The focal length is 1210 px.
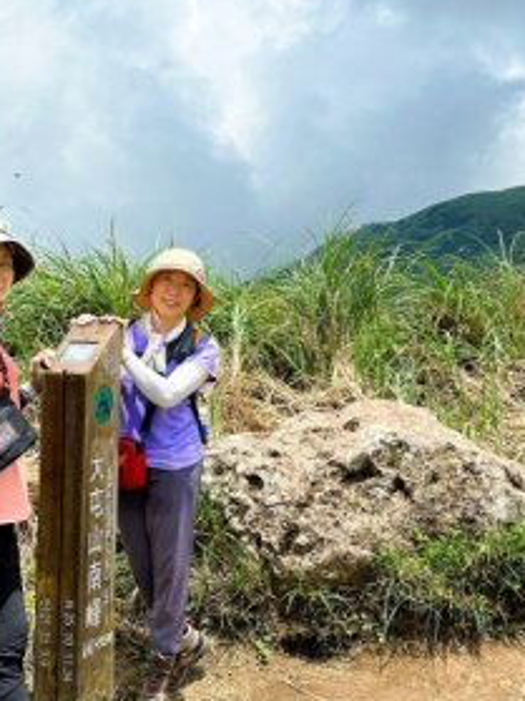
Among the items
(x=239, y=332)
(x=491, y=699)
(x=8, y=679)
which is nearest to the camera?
(x=8, y=679)

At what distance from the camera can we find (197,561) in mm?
5846

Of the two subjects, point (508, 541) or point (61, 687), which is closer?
point (61, 687)

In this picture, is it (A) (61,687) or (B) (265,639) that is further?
(B) (265,639)

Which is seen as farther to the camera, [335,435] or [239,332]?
[239,332]

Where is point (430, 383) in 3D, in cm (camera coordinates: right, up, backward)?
(115, -22, -827)

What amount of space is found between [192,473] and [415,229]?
4.99 m

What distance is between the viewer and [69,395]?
458 centimetres

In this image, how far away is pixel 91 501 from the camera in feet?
15.3

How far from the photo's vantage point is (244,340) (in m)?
8.17

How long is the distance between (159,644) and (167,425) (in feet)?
3.03

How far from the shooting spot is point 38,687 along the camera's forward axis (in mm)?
4779

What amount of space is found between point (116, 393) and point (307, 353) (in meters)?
3.57

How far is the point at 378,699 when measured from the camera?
5258mm

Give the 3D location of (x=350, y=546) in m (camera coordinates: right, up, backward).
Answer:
(0.40, -0.88, -5.56)

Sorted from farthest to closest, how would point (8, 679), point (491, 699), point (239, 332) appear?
point (239, 332) → point (491, 699) → point (8, 679)

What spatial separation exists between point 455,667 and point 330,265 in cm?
379

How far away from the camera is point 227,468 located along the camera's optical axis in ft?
19.1

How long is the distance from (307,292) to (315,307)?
0.43ft

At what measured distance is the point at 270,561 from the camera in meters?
5.63

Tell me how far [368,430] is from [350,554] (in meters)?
0.63

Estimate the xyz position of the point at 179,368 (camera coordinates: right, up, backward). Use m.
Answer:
(-0.33, -0.07, -4.87)

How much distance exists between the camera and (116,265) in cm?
849
